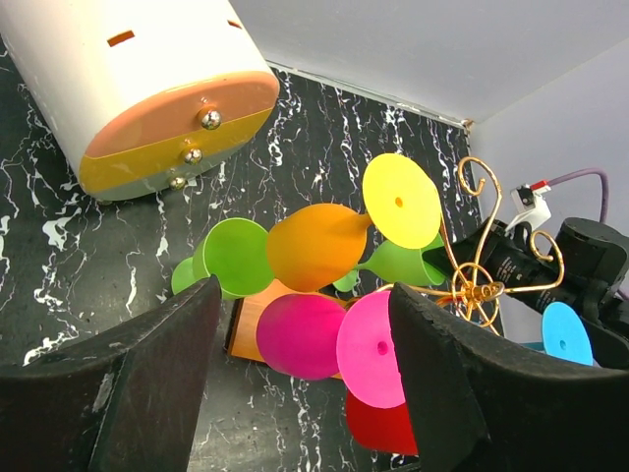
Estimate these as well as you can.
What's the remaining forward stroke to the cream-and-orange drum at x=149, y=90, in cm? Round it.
21
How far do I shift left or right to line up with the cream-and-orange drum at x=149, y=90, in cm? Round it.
13 to the left
